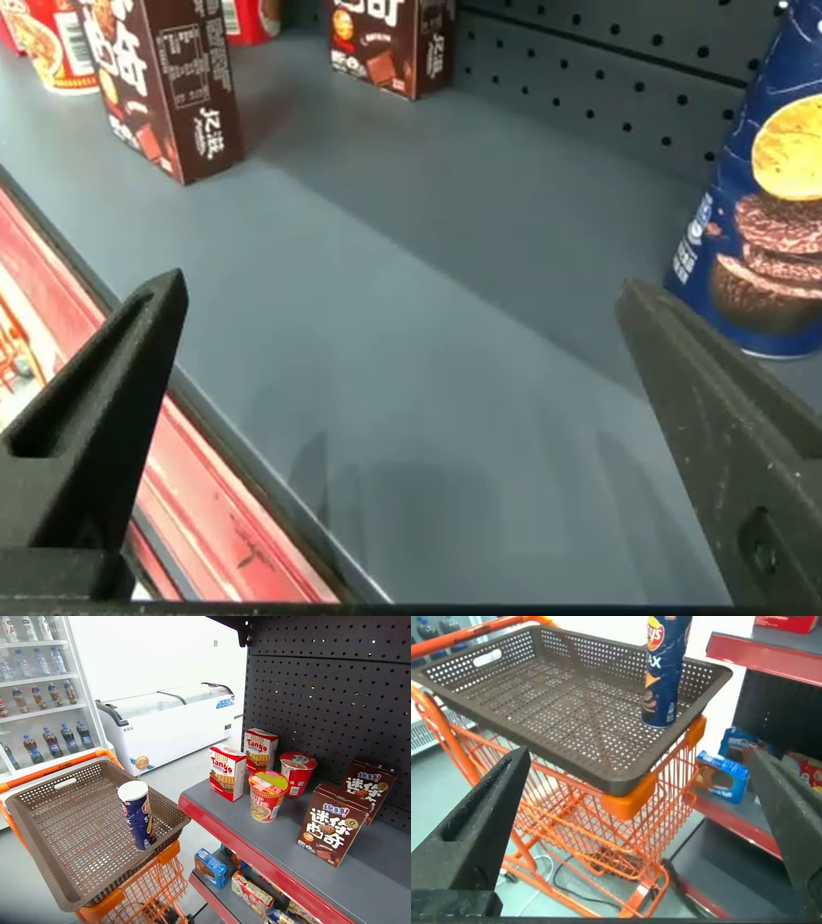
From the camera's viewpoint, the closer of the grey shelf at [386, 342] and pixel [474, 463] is pixel [474, 463].
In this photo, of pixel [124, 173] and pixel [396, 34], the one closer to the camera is pixel [124, 173].
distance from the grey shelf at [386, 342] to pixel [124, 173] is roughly 20 cm
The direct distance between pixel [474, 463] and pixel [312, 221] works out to 15 cm.
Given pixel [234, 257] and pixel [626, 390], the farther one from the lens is pixel [234, 257].
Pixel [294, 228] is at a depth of 27 cm.
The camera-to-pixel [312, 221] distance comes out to 28 cm.
